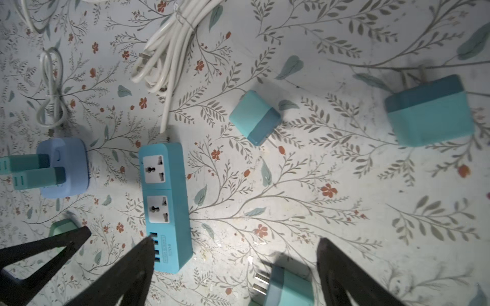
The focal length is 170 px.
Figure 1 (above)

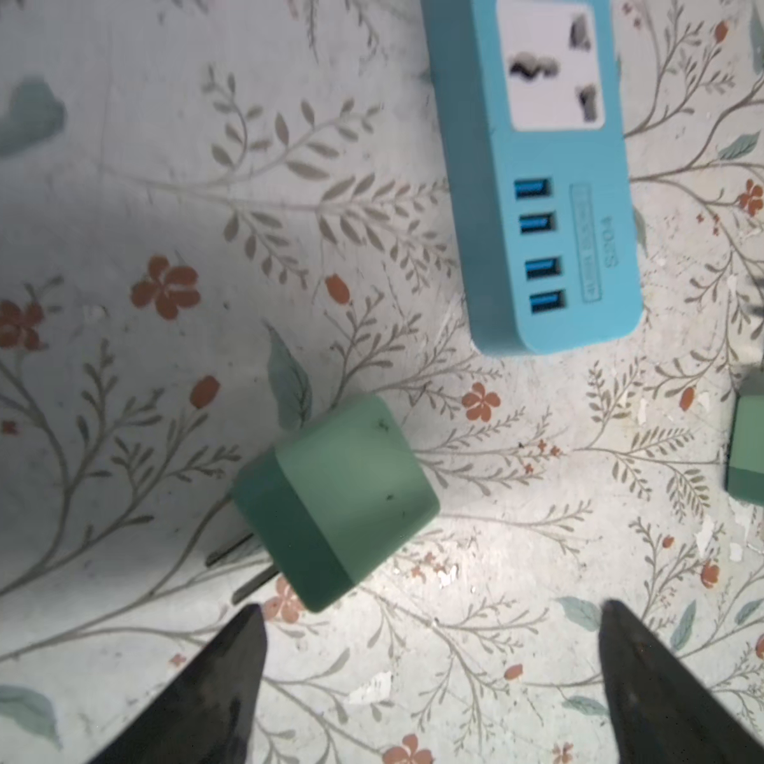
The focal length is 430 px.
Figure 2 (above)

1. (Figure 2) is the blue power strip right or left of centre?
Right.
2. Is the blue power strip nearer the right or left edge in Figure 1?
Left.
